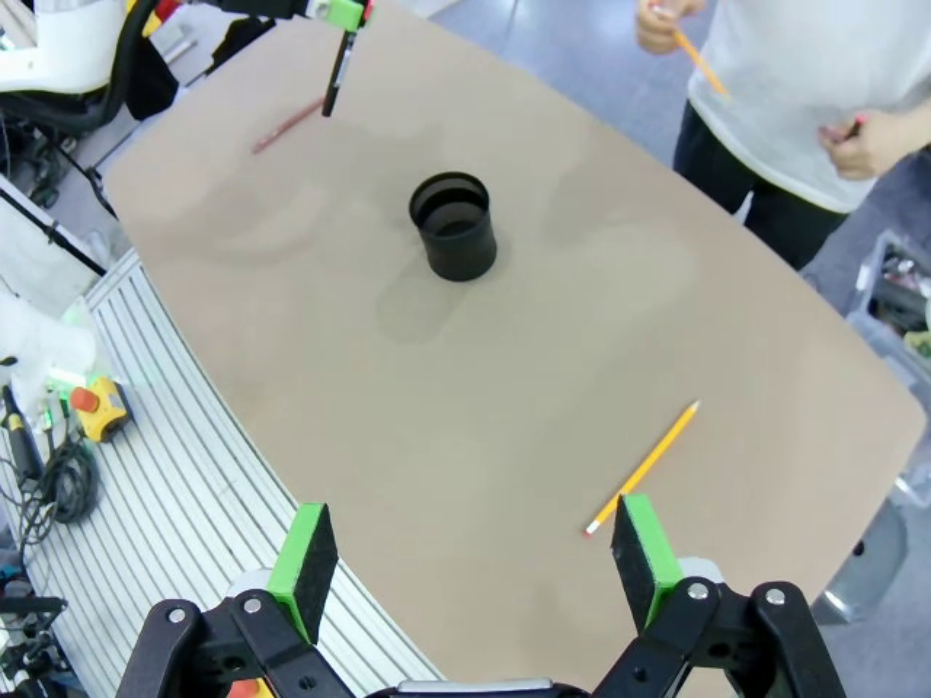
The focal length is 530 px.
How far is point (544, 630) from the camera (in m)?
0.471
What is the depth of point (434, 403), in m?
0.557
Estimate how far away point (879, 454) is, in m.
0.471
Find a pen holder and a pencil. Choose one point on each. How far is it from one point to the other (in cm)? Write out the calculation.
Pen holder: pixel (451, 217), depth ≈ 56.4 cm
Pencil: pixel (687, 415), depth ≈ 51.5 cm
Difference across the image ≈ 32.5 cm
Depth difference = 56.4 - 51.5 = 4.9 cm
Total distance = √(difference across the image² + depth difference²) = √(32.5² + 4.9²) = 32.9 cm
